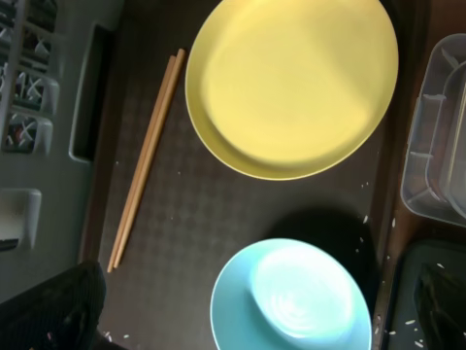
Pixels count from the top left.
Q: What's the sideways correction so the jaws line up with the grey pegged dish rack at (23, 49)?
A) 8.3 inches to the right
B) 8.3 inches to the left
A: B
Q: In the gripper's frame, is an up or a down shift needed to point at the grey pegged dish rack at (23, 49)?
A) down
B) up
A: B
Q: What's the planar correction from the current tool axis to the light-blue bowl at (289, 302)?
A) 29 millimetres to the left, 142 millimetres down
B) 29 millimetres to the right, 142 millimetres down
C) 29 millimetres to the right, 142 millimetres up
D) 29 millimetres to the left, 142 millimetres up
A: B
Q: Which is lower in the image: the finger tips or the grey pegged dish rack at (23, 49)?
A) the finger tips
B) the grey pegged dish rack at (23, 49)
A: A
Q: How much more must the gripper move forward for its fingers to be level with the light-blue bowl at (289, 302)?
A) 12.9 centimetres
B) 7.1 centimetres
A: A
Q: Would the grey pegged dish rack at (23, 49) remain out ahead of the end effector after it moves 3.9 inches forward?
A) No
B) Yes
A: B
